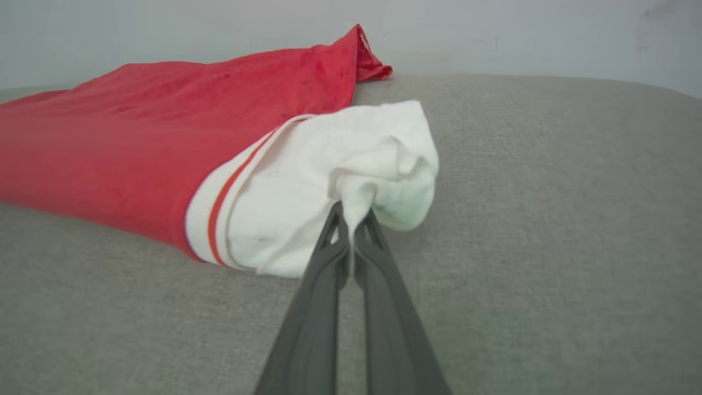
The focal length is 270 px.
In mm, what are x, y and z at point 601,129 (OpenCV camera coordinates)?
(235, -61, 239)

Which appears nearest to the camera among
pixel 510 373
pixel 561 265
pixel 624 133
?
pixel 510 373

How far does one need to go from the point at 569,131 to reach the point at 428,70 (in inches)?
10.02

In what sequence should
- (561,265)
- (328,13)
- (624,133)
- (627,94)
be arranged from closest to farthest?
(561,265) < (624,133) < (627,94) < (328,13)

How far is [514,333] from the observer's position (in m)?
0.134

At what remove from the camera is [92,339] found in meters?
0.137

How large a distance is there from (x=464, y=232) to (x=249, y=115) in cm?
22.5

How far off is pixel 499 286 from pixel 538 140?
14.8cm

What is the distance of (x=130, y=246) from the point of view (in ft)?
0.560

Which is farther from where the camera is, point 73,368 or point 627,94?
point 627,94

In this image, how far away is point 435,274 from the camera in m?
0.154

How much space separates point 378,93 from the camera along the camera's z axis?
10.97 inches

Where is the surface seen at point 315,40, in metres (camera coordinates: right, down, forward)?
(-0.053, -0.240, 0.415)

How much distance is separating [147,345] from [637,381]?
24.8 cm

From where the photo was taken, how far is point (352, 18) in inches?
15.14

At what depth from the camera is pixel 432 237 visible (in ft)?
0.551

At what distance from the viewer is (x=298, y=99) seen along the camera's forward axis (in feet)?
0.905

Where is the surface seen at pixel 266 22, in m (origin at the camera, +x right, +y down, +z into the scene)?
(-0.125, -0.261, 0.400)

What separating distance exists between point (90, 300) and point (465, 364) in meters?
0.210

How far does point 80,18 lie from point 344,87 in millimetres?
497

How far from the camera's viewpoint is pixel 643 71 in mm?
387

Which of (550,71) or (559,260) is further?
(550,71)

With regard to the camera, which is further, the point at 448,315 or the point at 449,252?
the point at 449,252
